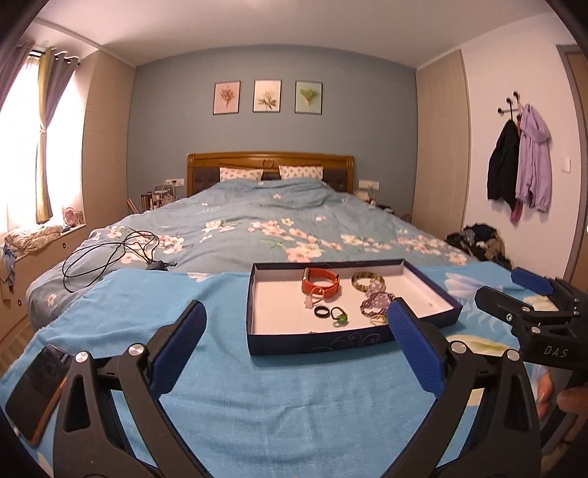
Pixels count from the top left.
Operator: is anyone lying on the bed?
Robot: No, nobody's on it.
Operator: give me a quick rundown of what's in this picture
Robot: A bedroom seen from a gripper's camera, with a tray of bracelets and other small accessories on a bed with blue and floral covers, three framed prints on a grey wall, and clothes hanging on the right.
Operator: Depth of the spot at pixel column 319, row 342 from the viewer in meters?
Robot: 0.23 m
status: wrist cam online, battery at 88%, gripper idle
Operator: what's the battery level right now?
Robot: The battery is at 88%.
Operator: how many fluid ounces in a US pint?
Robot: 16 fluid ounces
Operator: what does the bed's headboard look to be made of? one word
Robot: Wood
